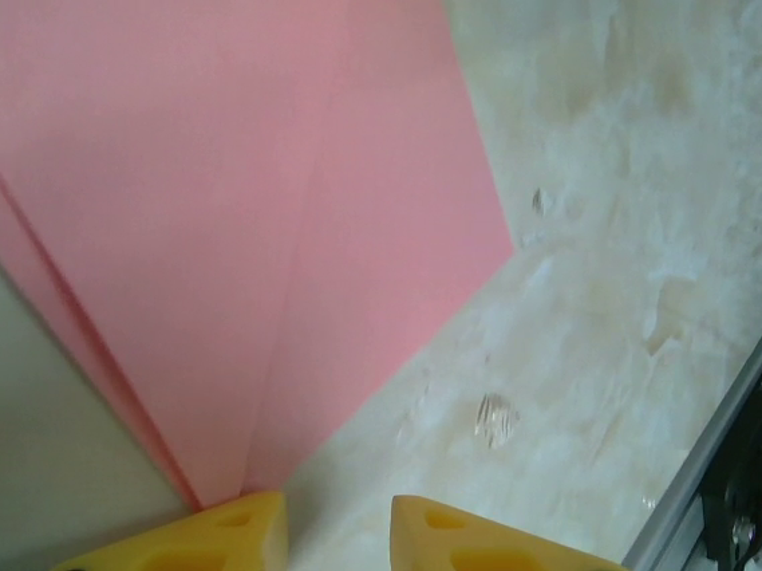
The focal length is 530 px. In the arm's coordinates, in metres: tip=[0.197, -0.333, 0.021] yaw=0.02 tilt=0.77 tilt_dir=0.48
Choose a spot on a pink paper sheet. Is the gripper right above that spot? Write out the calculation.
Pink paper sheet: at (169, 144)
Where the gripper would land: (309, 501)
Error right in the image ≈ -0.025 m
Error up in the image ≈ 0.063 m
Image right, in the arm's axes = (cos(yaw), sin(yaw)) = (cos(0.02), sin(0.02)) = (1.000, 0.020)
Image up, in the arm's axes = (-sin(yaw), cos(yaw)) = (-0.020, 1.000)
Move = error right × image right + error up × image up = -0.025 × (1.000, 0.020) + 0.063 × (-0.020, 1.000) = (-0.026, 0.062) m
Target = tip + move = (0.197, -0.333) + (-0.026, 0.062) = (0.171, -0.271) m
Distance to move = √((-0.026)² + 0.062²) = 0.067 m
Lined up (within 0.02 m)? 0.067 ≥ 0.02, so no
